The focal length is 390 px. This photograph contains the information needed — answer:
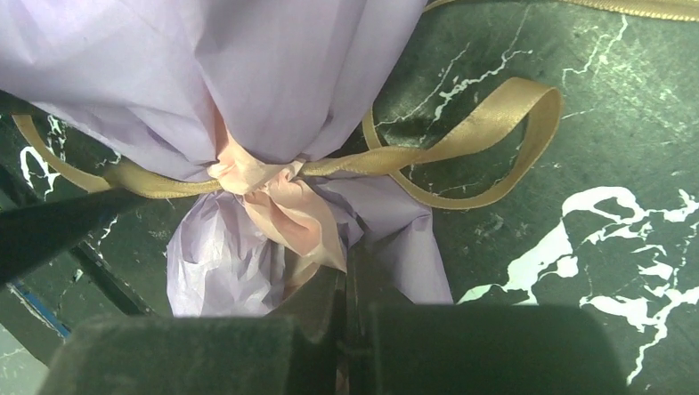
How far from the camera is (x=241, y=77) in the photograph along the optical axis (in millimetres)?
78

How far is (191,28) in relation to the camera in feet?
0.225

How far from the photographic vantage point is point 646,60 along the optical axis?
0.103m

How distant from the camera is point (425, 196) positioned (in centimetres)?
13.6

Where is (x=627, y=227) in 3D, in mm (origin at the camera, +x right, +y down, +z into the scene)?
(87, 9, 119)

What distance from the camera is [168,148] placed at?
0.313 ft

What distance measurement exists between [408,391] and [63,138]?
0.232 meters

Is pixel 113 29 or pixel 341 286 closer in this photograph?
pixel 113 29

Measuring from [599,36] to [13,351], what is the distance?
0.425 m

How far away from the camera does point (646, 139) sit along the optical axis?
109 mm

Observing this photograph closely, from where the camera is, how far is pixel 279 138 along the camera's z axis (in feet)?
0.300

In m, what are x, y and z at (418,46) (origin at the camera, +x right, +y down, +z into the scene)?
(0.022, -0.048, 0.123)

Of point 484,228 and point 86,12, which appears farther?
point 484,228

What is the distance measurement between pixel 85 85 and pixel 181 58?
0.068 ft

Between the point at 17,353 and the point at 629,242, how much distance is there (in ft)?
1.350

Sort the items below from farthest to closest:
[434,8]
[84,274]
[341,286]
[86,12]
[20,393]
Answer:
[20,393]
[84,274]
[434,8]
[341,286]
[86,12]

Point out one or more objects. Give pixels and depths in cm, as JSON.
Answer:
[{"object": "tan-gold ribbon", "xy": [509, 100], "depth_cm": 11.2}]

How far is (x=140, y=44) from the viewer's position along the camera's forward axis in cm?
6.9
